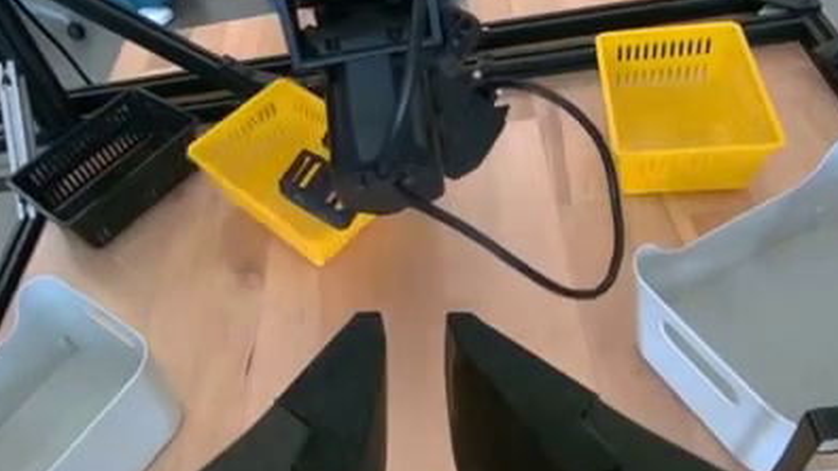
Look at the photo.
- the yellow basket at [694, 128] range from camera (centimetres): 57.8
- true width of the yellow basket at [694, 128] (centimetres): 12.7
